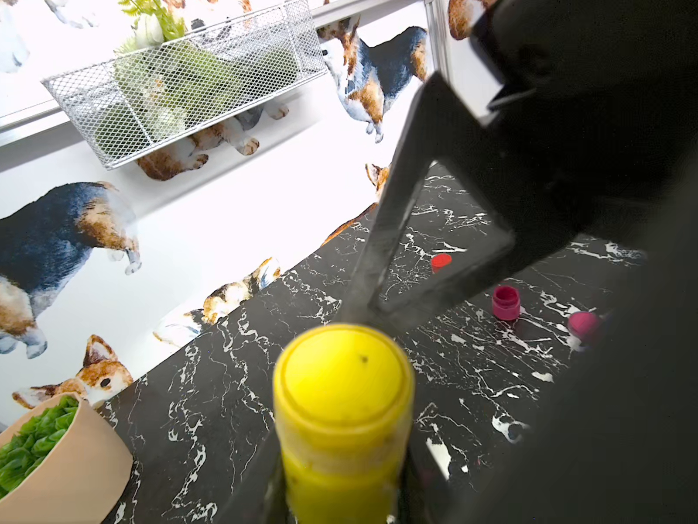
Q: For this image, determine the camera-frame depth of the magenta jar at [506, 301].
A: 385 mm, roughly.
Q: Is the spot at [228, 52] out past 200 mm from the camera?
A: Yep.
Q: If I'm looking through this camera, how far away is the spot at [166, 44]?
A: Somewhere near 386 mm.
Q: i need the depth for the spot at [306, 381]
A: The spot at [306, 381] sits about 61 mm away.
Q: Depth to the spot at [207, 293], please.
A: The depth is 644 mm.
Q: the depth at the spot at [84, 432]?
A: It's roughly 348 mm from the lens.
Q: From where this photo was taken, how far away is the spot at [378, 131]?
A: Estimated at 781 mm.
